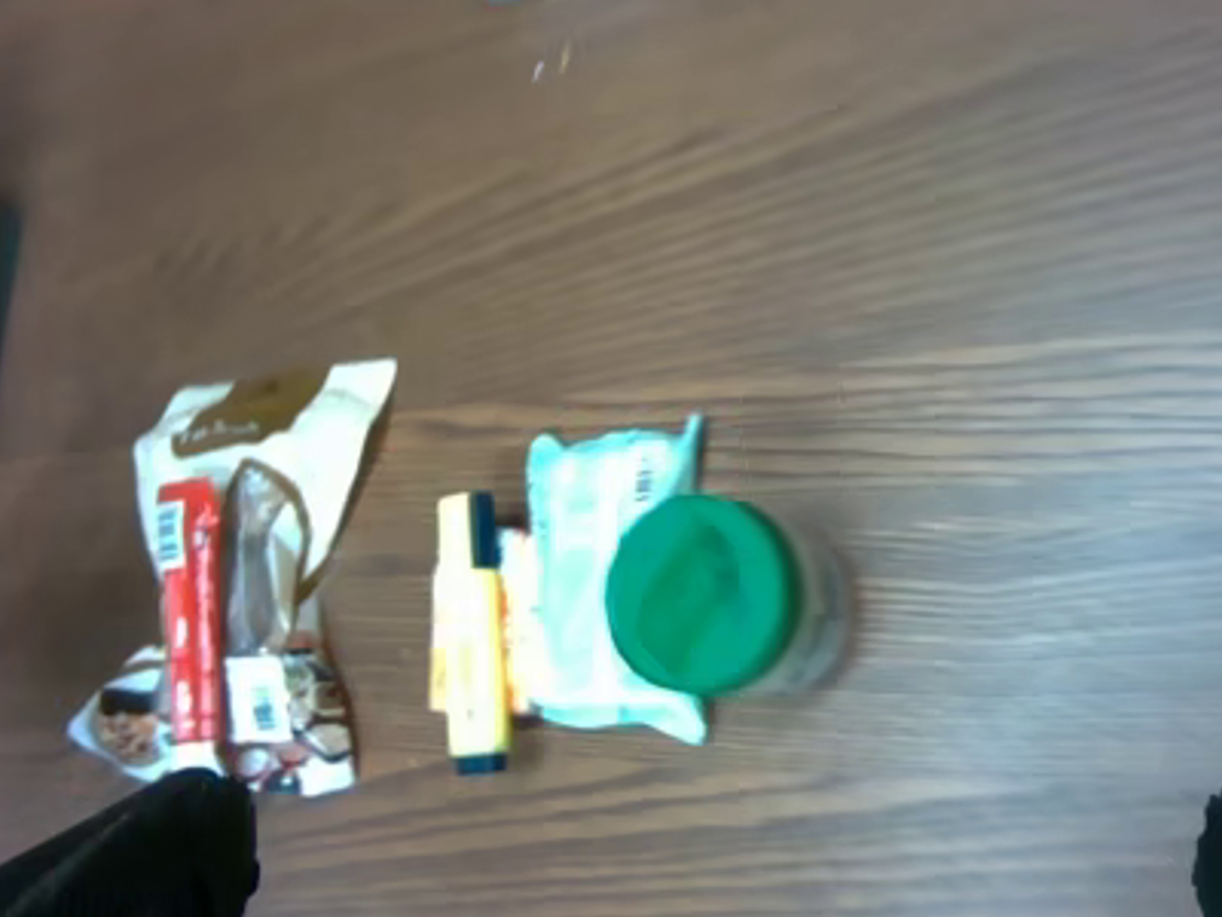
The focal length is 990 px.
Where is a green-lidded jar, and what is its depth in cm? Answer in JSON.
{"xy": [728, 588], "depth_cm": 31.8}
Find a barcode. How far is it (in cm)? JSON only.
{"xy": [166, 508], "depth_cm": 47.9}
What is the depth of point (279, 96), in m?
0.583
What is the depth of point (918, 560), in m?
0.380
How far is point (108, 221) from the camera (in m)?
0.625
